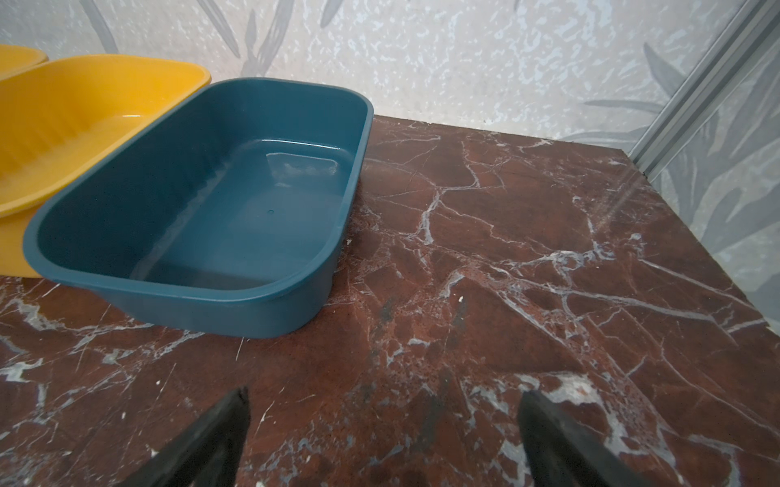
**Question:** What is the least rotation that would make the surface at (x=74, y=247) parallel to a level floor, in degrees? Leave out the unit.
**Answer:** 86

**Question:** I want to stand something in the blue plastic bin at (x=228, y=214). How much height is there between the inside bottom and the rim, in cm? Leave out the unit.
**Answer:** 6.1

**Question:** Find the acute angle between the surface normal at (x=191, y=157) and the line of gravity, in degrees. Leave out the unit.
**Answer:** 85

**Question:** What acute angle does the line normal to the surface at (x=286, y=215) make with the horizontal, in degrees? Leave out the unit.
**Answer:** 89

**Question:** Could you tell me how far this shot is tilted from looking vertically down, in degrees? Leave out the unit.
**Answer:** 43

